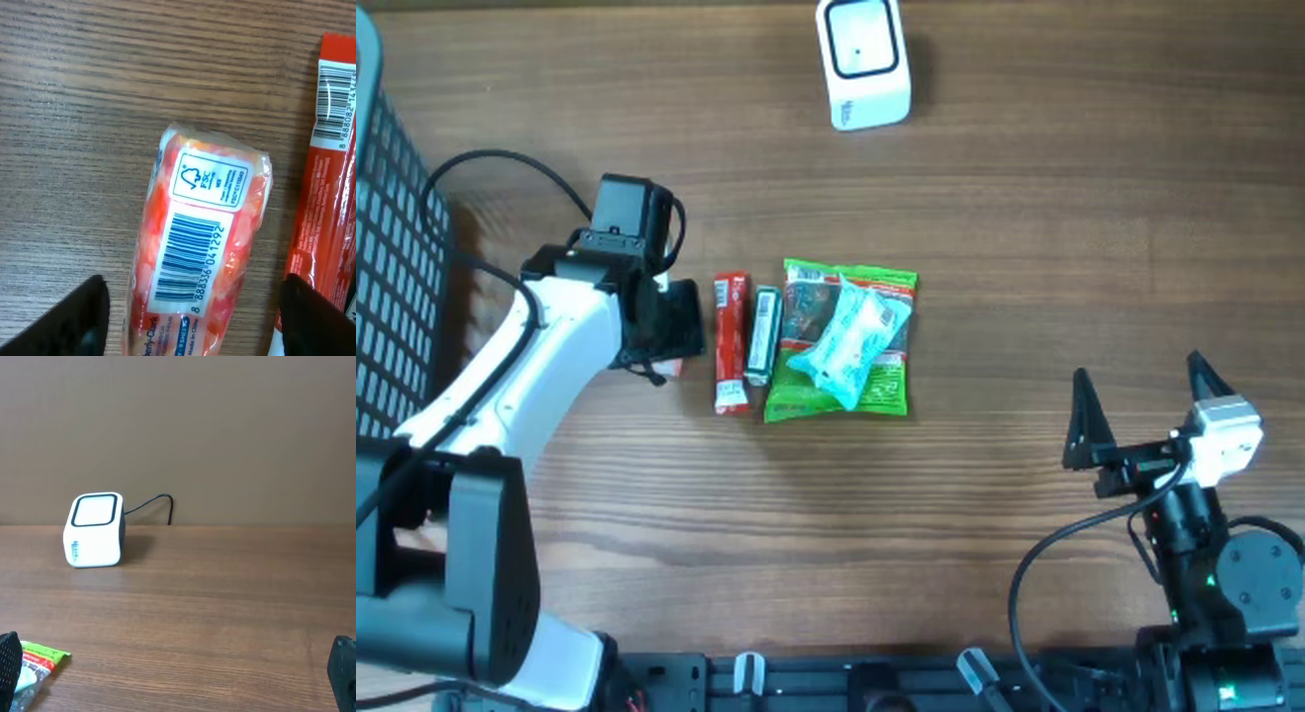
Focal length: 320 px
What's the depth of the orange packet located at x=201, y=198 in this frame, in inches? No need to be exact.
About 3 in
